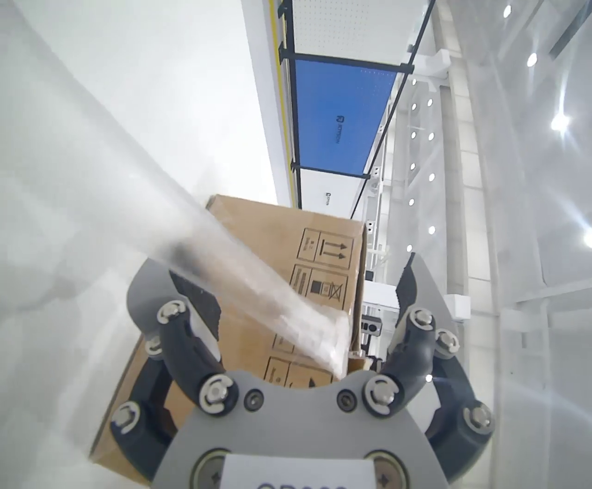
The spot at (376, 205) is at a depth of 609 cm.
For the spot at (354, 391) versus the spot at (373, 304), the deeper object is the spot at (373, 304).
Given the spot at (526, 143) and the spot at (336, 227), the farther one from the lens is the spot at (526, 143).
The camera depth at the spot at (303, 273) is 20 cm.
